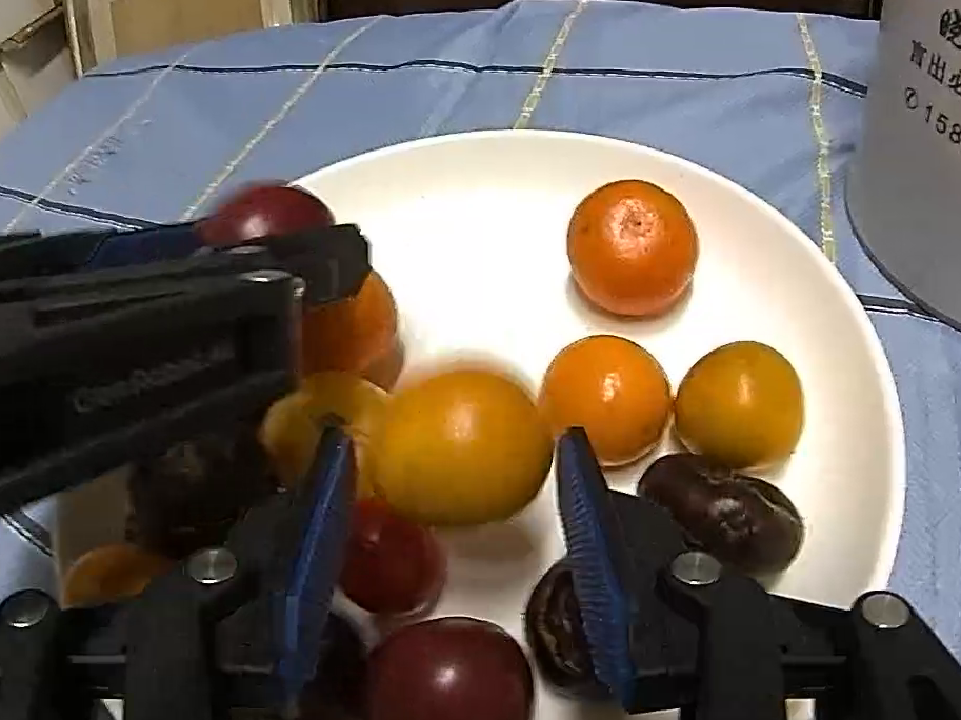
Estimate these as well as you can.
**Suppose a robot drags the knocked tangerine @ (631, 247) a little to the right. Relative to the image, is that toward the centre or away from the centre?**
away from the centre

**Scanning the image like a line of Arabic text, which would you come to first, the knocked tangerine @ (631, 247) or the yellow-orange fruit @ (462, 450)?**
the knocked tangerine

